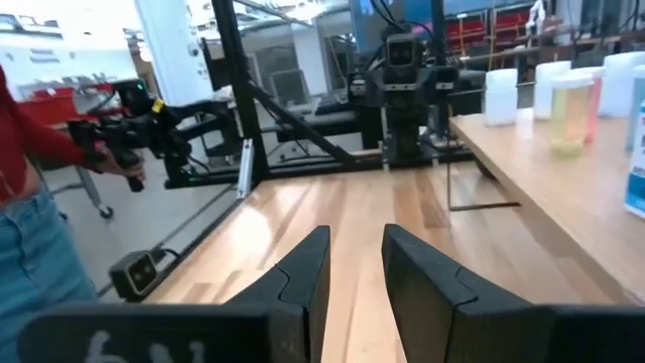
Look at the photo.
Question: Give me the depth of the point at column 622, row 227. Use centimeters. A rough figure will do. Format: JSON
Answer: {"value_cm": 16}

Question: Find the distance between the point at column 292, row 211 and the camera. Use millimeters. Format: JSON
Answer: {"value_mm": 615}

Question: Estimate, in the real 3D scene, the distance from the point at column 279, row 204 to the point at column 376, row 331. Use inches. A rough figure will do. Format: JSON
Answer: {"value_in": 15}

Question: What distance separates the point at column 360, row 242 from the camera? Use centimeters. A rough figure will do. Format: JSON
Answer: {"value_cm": 47}

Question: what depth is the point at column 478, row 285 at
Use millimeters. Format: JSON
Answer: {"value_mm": 65}

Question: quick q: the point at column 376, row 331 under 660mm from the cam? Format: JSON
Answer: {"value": true}

